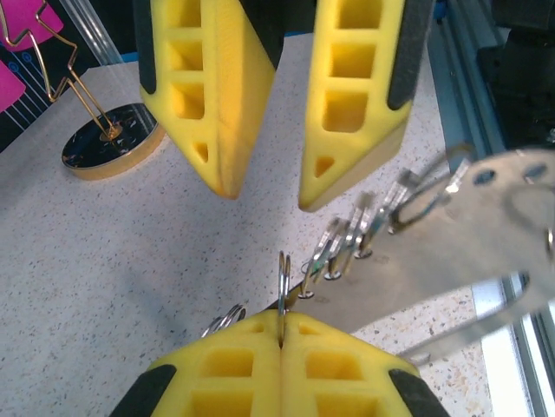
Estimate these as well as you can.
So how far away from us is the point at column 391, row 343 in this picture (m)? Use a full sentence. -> The point at column 391, row 343 lies at roughly 0.240 metres from the camera.
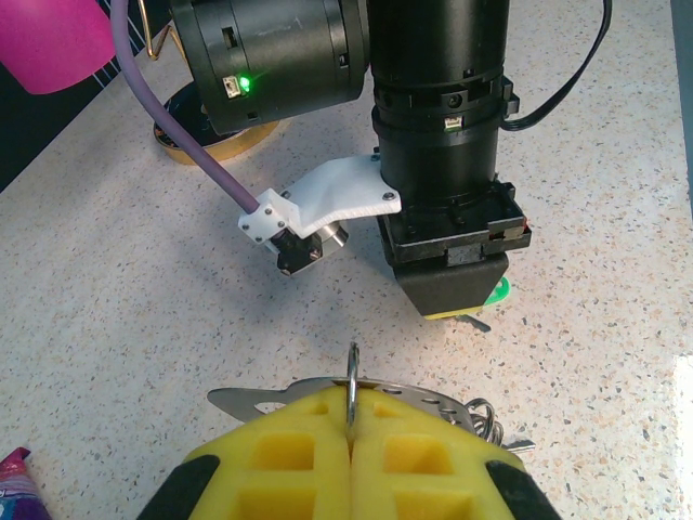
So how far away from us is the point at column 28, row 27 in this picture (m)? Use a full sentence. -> The point at column 28, row 27 lies at roughly 0.283 metres from the camera.
